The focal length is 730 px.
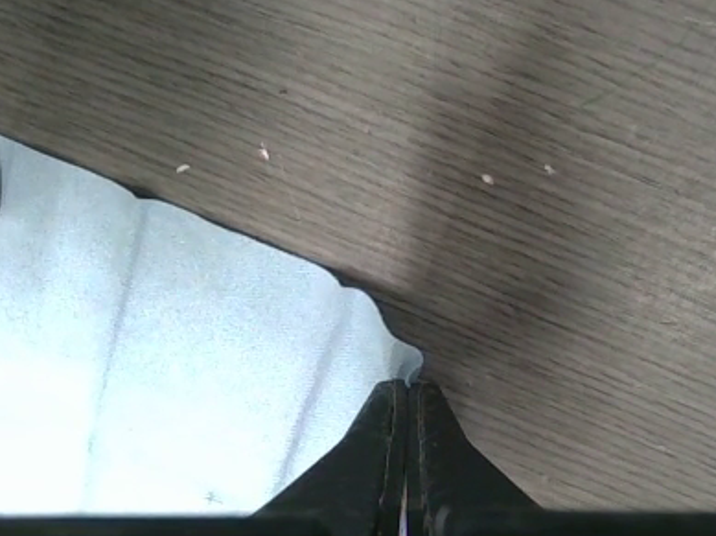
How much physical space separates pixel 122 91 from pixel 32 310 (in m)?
0.061

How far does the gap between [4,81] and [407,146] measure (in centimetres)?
8.6

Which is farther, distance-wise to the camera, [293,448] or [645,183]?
[293,448]

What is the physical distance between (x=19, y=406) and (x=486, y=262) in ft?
0.417

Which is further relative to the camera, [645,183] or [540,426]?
[540,426]

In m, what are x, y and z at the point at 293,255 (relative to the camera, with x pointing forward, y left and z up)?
(0.155, 0.013, 0.003)

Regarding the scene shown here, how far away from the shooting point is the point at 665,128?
0.127 meters

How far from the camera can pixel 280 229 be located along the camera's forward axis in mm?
154

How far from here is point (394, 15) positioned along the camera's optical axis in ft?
0.436

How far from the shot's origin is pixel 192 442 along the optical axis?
181mm

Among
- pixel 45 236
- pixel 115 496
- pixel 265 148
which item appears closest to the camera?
pixel 265 148

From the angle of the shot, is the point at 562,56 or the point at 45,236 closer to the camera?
the point at 562,56

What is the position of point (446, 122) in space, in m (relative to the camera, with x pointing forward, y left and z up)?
(0.137, -0.017, 0.027)

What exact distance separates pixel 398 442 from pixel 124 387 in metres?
0.097

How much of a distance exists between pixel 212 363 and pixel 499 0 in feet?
0.329

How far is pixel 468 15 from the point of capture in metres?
0.130

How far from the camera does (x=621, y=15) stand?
0.123 metres

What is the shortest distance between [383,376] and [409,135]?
53 mm

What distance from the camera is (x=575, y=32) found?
0.126 m

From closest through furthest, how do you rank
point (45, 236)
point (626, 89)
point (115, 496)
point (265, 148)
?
point (626, 89)
point (265, 148)
point (45, 236)
point (115, 496)

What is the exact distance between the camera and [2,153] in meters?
0.164

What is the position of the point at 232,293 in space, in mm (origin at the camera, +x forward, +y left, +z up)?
(162, 27, -6)

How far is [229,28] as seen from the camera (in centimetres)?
14.1
